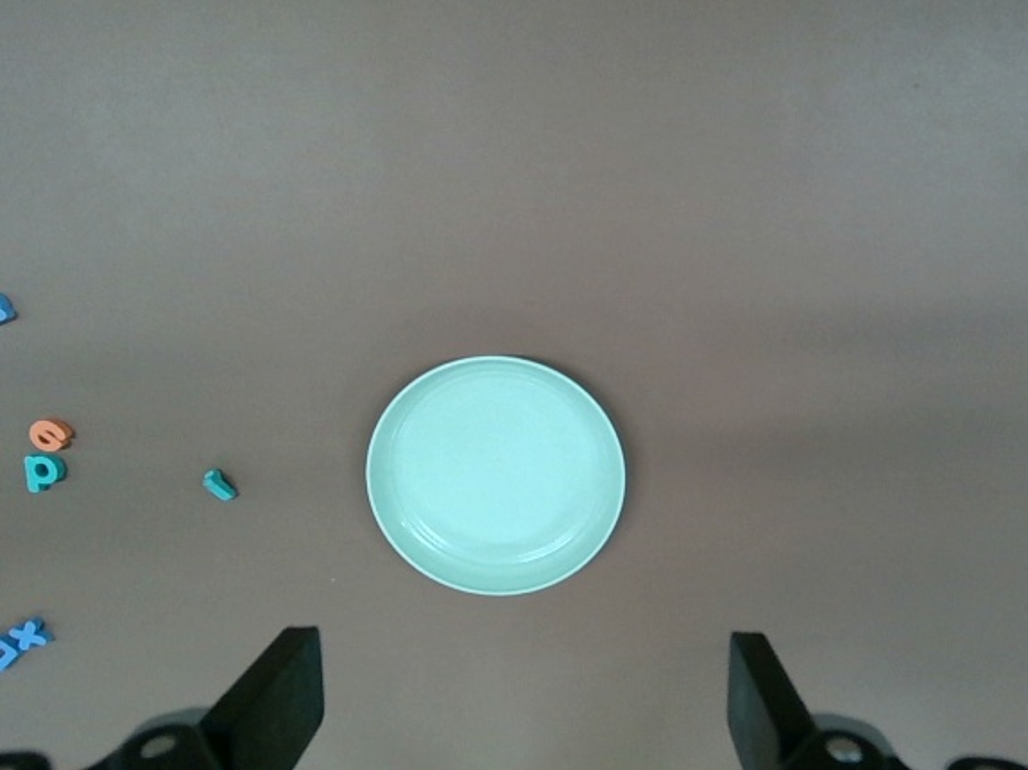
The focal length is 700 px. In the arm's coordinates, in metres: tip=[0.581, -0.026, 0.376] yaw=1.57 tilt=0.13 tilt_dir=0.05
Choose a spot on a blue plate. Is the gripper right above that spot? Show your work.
Blue plate: at (495, 462)
Spot straight below the gripper: (554, 351)
Error right in the image ≈ -0.049 m
Error up in the image ≈ -0.089 m
Image right, in the arm's axes = (cos(yaw), sin(yaw)) = (cos(1.57), sin(1.57)) = (0.001, 1.000)
Image up, in the arm's axes = (-sin(yaw), cos(yaw)) = (-1.000, 0.001)
Move = error right × image right + error up × image up = -0.049 × (0.001, 1.000) + (-0.089) × (-1.000, 0.001) = (0.089, -0.049) m
New position = tip + move = (0.581, -0.026) + (0.089, -0.049) = (0.670, -0.075) m
Distance to move = √(0.089² + (-0.049)²) = 0.102 m
Lined up (within 0.02 m)? 0.102 ≥ 0.02, so no
